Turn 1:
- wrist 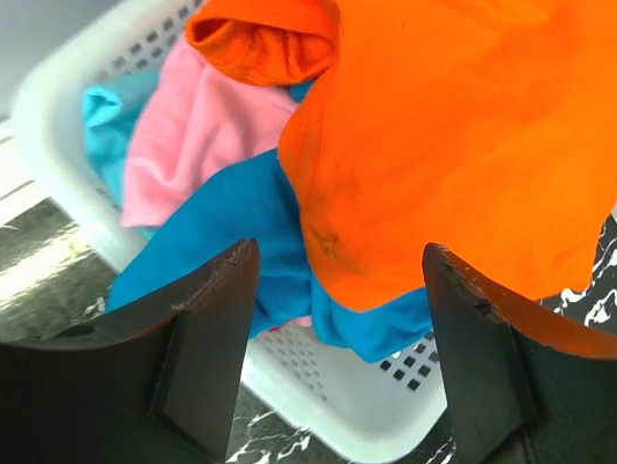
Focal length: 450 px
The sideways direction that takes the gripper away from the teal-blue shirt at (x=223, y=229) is right.
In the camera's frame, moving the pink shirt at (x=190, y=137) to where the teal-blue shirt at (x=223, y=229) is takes 1.6 centimetres to the right, 4.2 centimetres down and 0.4 centimetres back.
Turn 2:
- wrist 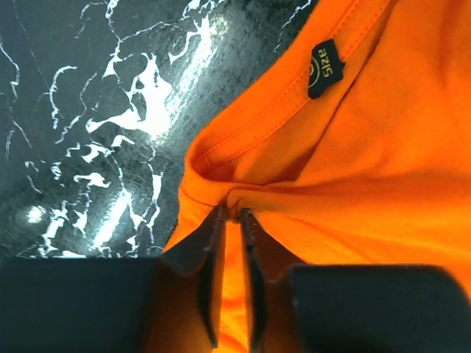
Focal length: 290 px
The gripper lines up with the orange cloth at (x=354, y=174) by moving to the right.
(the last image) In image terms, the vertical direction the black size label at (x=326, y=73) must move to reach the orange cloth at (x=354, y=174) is down.
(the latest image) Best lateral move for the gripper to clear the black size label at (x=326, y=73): left.
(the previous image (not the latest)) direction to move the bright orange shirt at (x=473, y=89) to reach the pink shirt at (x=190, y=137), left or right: left
